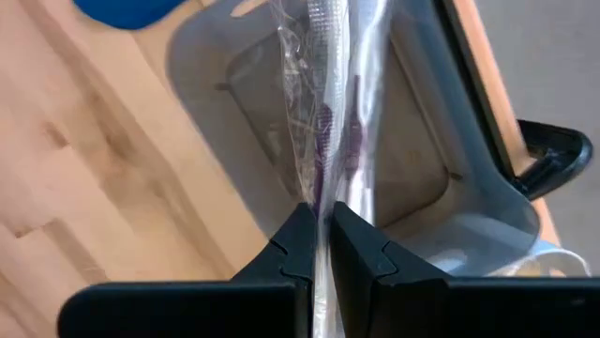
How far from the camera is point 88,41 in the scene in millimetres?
217

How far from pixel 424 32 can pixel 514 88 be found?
107.0cm

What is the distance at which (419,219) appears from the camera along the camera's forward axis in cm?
24.8

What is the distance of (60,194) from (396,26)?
11.32 inches

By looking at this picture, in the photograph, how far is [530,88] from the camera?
40.54 inches

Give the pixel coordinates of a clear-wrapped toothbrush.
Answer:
[328, 113]

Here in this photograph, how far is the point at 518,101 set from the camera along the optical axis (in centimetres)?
104.0

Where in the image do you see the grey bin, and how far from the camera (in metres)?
(422,160), 0.239 metres

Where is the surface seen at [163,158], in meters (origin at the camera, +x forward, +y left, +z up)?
(0.238, 0.105, 0.006)

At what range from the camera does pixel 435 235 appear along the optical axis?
0.740 ft

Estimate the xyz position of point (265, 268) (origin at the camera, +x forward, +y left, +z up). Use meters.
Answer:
(0.062, 0.007, -0.021)

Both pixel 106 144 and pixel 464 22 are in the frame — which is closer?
pixel 464 22

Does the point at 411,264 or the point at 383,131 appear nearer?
the point at 411,264

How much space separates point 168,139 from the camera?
0.235m

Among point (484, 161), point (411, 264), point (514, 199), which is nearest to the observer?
point (411, 264)

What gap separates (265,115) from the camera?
0.231 metres

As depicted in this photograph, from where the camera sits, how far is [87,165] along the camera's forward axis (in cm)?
23.9

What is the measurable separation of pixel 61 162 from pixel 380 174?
0.823 feet

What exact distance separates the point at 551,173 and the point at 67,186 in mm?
362
